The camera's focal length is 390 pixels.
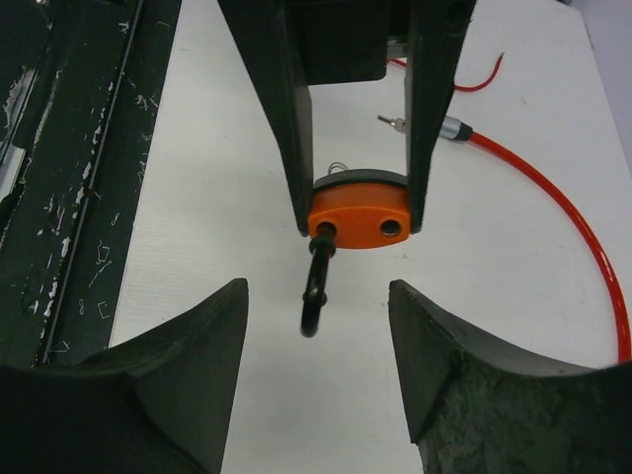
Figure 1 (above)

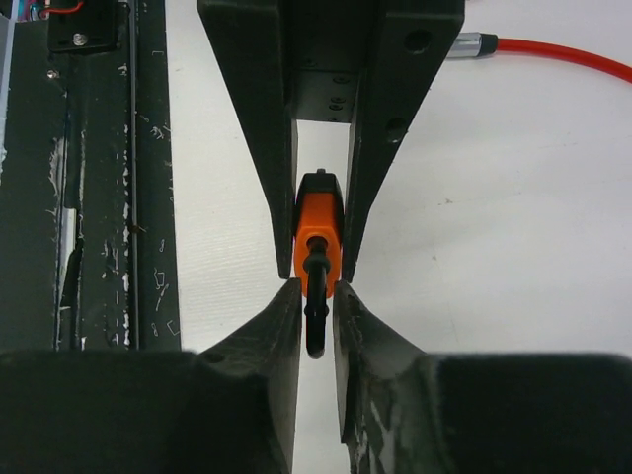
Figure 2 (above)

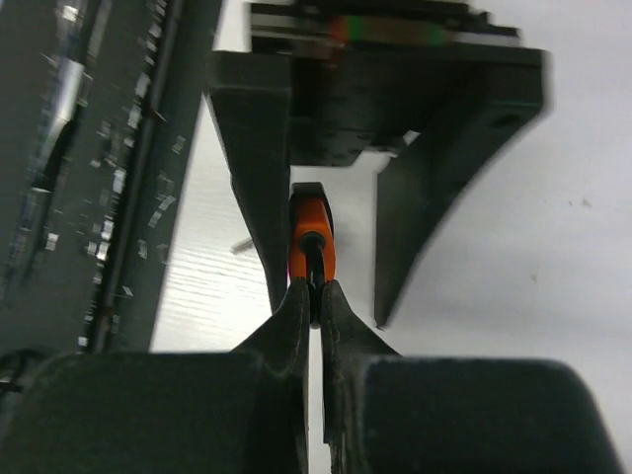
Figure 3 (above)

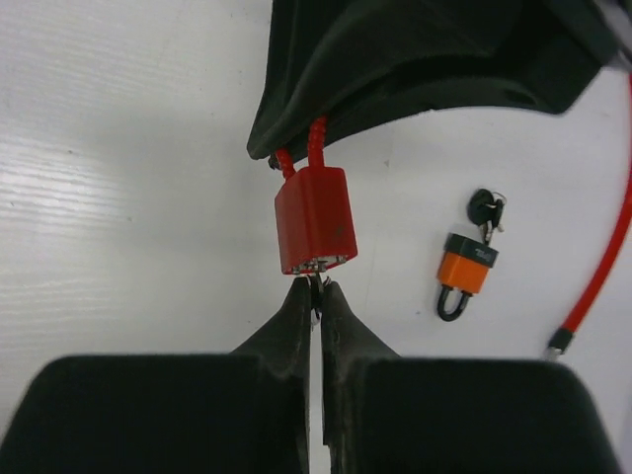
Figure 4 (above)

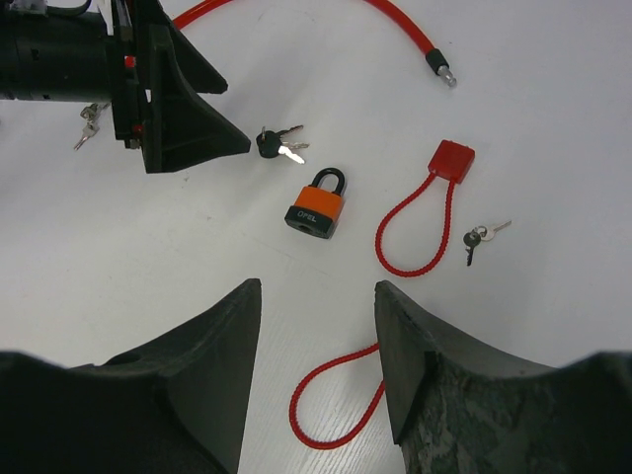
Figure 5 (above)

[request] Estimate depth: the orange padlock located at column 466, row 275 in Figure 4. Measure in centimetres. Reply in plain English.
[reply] Approximately 31.9 cm.
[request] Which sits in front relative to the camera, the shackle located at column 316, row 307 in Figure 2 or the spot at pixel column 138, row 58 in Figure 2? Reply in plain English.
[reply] The shackle located at column 316, row 307 in Figure 2 is nearer.
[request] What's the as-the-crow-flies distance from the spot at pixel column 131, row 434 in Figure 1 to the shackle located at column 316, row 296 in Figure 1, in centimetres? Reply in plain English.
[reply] They're about 7.8 cm apart.
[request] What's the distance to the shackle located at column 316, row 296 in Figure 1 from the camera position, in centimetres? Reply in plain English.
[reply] About 13.2 cm.
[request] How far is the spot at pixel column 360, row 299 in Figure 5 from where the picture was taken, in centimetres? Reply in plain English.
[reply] 35.1 cm, roughly.
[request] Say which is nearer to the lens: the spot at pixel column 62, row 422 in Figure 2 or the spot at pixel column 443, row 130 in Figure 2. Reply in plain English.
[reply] The closer one is the spot at pixel column 62, row 422 in Figure 2.
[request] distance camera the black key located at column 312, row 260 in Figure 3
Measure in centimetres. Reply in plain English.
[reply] Around 14.7 cm.
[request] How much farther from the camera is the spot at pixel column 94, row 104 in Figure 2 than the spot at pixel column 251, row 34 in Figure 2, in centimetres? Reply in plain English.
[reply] Depth difference is 29.8 cm.
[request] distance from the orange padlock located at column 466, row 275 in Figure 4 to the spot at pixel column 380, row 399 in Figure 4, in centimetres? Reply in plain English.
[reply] Somewhere around 31.0 cm.
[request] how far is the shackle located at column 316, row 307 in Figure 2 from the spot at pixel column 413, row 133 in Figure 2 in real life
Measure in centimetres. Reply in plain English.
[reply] 31.7 cm
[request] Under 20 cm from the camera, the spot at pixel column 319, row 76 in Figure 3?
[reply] Yes.
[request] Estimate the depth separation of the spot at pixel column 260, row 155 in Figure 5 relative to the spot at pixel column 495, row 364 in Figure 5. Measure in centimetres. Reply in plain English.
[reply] The spot at pixel column 260, row 155 in Figure 5 is 35.7 cm farther back.
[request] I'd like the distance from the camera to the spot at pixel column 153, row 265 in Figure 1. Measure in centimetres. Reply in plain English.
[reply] Around 32.4 cm.
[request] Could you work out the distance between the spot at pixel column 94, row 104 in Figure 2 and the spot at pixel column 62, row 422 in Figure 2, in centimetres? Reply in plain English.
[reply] Looks like 45.8 cm.
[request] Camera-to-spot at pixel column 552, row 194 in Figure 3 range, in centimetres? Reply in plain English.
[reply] That's 25.3 cm.
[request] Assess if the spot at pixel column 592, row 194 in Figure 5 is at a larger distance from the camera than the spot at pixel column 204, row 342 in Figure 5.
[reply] Yes.
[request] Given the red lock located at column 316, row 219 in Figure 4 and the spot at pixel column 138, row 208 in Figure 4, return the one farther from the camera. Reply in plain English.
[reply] The spot at pixel column 138, row 208 in Figure 4 is further.
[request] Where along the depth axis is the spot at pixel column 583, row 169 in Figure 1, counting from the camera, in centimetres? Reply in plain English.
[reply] Estimated at 57.3 cm.
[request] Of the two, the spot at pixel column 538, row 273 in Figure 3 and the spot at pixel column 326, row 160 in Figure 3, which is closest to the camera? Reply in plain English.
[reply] The spot at pixel column 326, row 160 in Figure 3 is nearer the lens.
